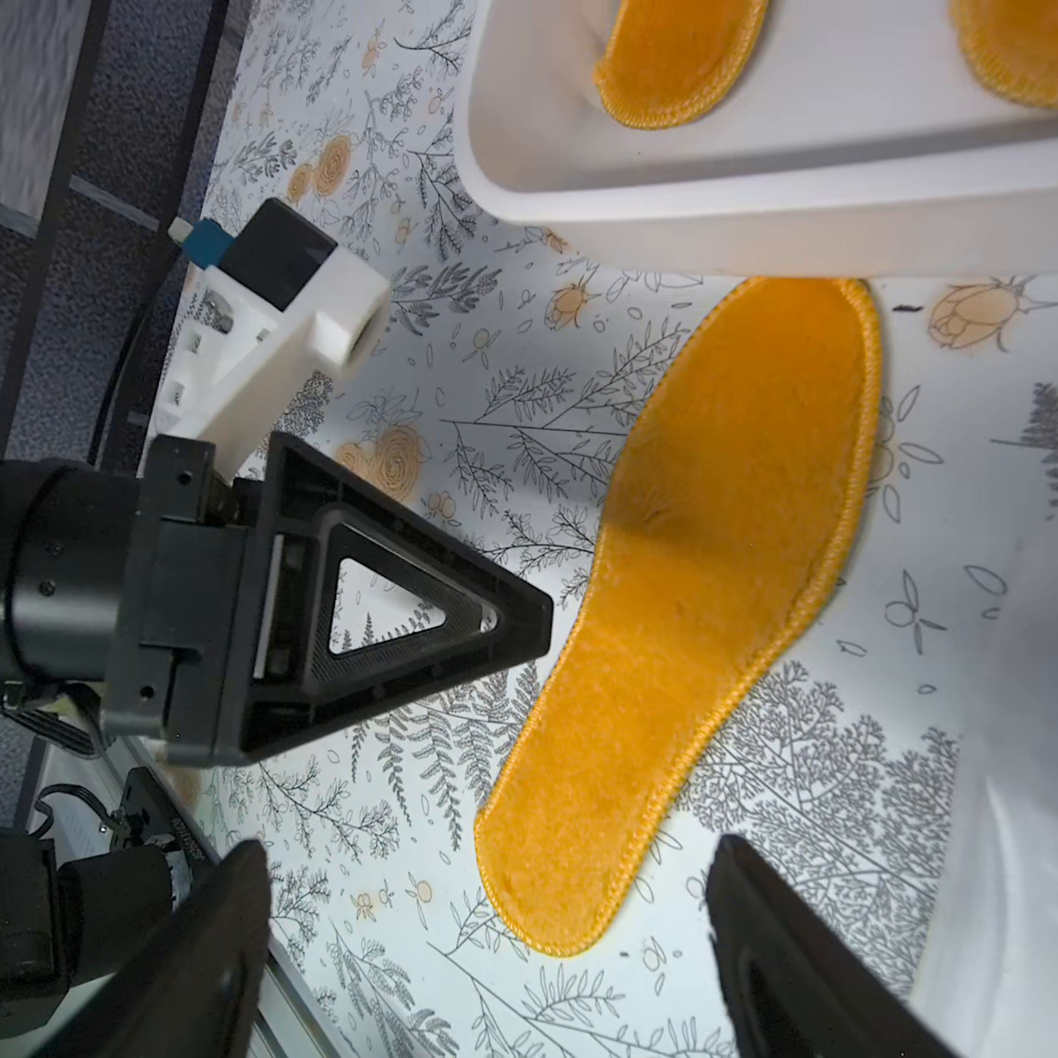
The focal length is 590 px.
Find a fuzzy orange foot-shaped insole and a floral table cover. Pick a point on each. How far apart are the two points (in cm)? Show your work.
Fuzzy orange foot-shaped insole: at (742, 468), depth: about 19.2 cm
Floral table cover: at (484, 416), depth: about 27.5 cm
Offset in the image plane: about 8.9 cm
Depth offset = 27.5 - 19.2 = 8.3 cm
Distance = sqrt(offset in the image plane^2 + depth offset^2) = sqrt(8.9^2 + 8.3^2) = 12.2 cm
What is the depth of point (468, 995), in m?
0.236
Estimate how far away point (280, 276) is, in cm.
16.9
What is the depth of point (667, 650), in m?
0.200
